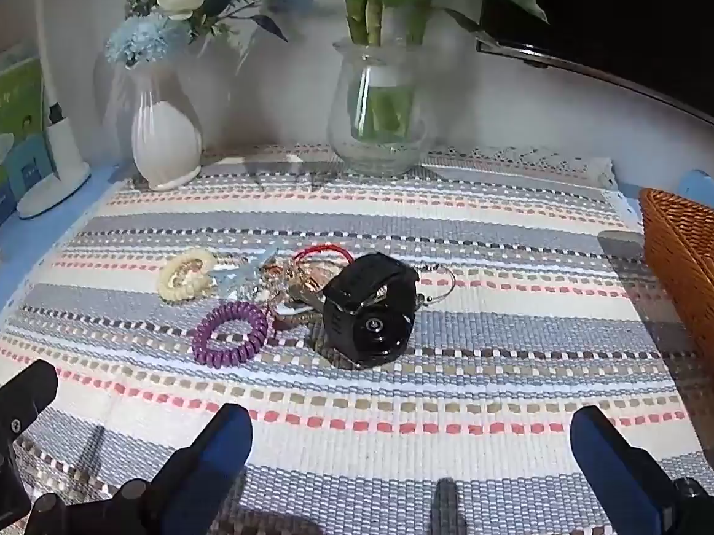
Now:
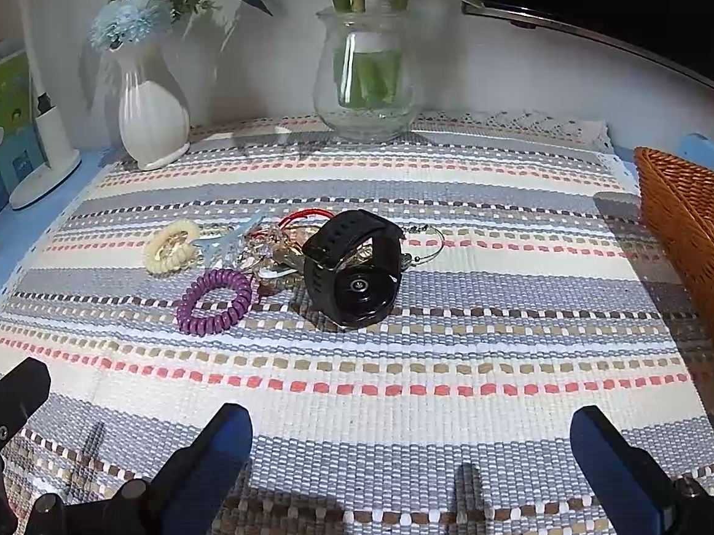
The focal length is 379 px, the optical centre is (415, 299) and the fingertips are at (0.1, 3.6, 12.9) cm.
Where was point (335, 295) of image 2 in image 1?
[353, 337]
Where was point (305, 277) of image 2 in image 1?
[323, 317]
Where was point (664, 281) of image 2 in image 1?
[665, 320]
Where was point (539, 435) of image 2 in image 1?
[544, 471]
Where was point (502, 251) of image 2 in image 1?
[510, 292]
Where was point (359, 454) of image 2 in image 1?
[375, 489]
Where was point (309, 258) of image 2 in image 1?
[329, 300]
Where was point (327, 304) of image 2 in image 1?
[345, 345]
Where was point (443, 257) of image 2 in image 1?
[454, 297]
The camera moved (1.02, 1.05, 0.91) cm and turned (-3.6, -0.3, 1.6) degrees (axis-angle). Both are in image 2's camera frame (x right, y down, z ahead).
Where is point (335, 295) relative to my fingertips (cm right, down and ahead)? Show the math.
Same point in image 1: (353, 337)
Lens distortion: small
Without the rotation = (353, 337) rotated by (3.6, 0.3, -1.6) degrees = (356, 315)
Parallax in x = 356 - 335 = 21 px
Pixels from centre = 356 - 415 = -59 px
Depth = (focal length × move right - pixels from centre × move ahead) / parallax = (379 × 1.02 - (-59) × 0.91) / 21 = (386.58 - (-53.69)) / 21 = 440.27 / 21 = 21.0 cm
Right of the camera = (x - centre x) × depth / focal length = (335 - 415) × 21.0 / 379 = -4.4 cm
Down from the camera = (y - centre y) × depth / focal length = (295 - 299) × 21.0 / 379 = -0.2 cm
From the fingertips = (right, down, depth) - fingertips = (-4.4, -0.2, 21.0) - (0.1, 3.6, 12.9) = (-4.5, -3.8, 8.1) cm
Between the fingers? no
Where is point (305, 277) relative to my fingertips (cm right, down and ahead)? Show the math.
Same point in image 1: (323, 317)
Lens distortion: too large to triangulate
Estimated depth ≈ 19.9 cm
Right of the camera ≈ -6.0 cm
Down from the camera ≈ -1.2 cm
From the fingertips = (right, down, depth) - fingertips = (-6.0, -1.2, 19.9) - (0.1, 3.6, 12.9) = (-6.1, -4.8, 7.0) cm
Between the fingers? no
